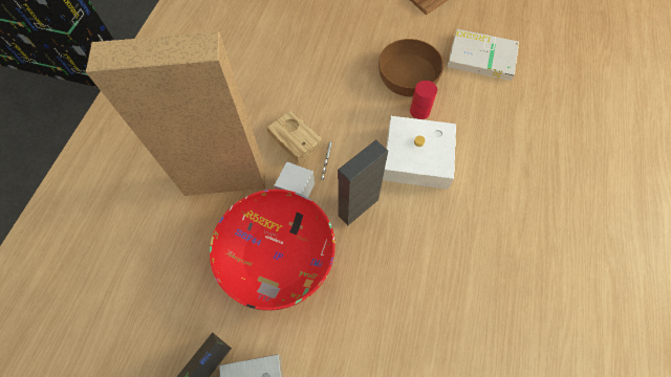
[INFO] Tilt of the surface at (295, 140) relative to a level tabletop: 0°
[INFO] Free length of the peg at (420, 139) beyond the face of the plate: 0.006 m
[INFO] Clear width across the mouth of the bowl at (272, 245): 0.130 m
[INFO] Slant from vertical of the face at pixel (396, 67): 90°
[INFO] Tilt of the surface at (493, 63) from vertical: 90°
